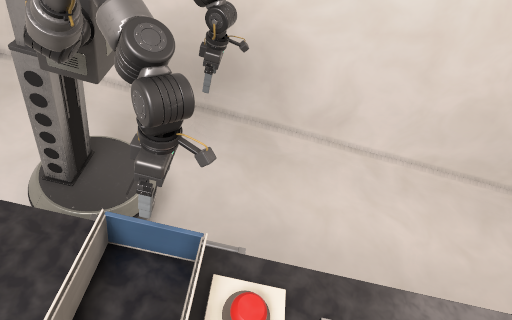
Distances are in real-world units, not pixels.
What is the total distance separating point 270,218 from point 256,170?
37.0 cm

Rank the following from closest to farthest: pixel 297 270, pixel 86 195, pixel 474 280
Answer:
pixel 297 270, pixel 86 195, pixel 474 280

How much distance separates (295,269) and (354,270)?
1196 mm

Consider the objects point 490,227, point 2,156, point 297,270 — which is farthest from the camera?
point 490,227

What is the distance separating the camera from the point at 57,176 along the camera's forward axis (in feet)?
4.89

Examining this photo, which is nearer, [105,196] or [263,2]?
[105,196]

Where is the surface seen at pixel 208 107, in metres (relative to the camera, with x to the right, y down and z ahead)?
(-0.352, -0.389, 2.522)

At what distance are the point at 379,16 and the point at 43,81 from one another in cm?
172.9

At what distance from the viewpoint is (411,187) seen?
8.234 feet

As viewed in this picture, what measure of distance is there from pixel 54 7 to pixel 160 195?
4.339 feet

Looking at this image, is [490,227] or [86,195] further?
[490,227]

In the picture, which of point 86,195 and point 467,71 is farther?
point 467,71

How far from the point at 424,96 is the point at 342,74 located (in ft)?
1.91

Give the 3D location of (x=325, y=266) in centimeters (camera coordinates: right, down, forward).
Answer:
(38.1, 58.3, 186.3)

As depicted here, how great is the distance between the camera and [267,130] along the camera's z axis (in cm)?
253.5

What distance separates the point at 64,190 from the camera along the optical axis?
149.1 cm

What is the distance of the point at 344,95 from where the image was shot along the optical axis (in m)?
2.34

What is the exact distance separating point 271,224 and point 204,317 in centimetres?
127.9

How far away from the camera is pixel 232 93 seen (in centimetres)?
241.5

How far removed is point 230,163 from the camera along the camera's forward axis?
220.9cm

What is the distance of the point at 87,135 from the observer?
5.119 feet

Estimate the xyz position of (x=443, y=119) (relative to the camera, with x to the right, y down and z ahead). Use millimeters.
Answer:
(1319, -285, 2393)

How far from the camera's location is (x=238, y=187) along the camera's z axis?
6.851 ft
